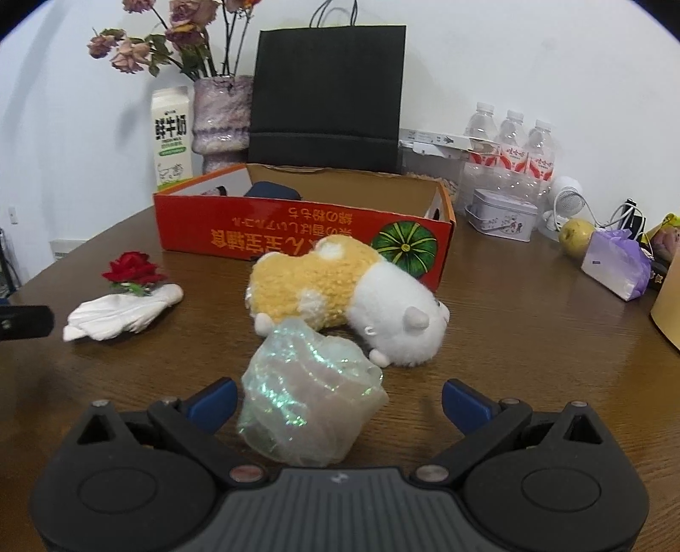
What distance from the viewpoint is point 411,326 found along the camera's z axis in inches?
7.03

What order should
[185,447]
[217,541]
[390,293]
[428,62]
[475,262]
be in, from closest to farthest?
1. [217,541]
2. [185,447]
3. [390,293]
4. [475,262]
5. [428,62]

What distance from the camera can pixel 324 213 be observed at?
27.0 cm

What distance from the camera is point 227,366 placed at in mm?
194

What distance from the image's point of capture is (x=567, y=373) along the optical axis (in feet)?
0.657

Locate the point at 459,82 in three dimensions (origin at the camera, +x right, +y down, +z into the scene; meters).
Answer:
(0.222, -0.419, 0.450)

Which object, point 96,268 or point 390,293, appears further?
point 96,268

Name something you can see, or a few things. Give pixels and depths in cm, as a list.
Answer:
- iridescent pouch (307, 392): 11.2 cm

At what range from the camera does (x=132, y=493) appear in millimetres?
42

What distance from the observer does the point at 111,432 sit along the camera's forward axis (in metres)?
0.063

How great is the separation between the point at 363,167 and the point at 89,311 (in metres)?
0.427

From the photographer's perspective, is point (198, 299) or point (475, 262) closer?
point (198, 299)

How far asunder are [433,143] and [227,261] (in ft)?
1.151

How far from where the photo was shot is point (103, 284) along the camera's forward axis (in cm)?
27.2

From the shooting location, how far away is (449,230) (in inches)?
9.93

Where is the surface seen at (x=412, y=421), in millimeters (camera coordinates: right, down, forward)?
(41, 65, 167)

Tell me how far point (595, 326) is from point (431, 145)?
348 mm

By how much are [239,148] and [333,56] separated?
228mm
